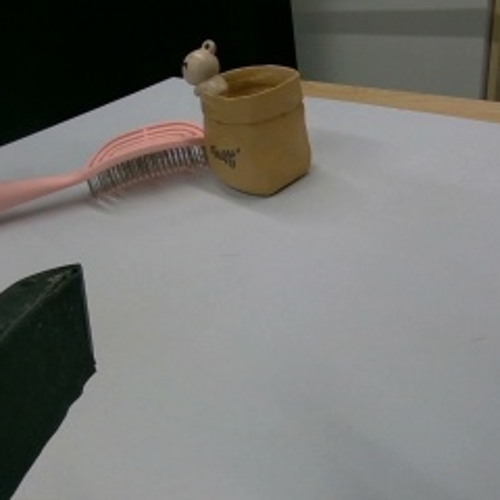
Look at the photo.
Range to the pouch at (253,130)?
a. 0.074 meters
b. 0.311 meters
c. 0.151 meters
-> b
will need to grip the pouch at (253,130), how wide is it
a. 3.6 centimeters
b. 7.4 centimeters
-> b
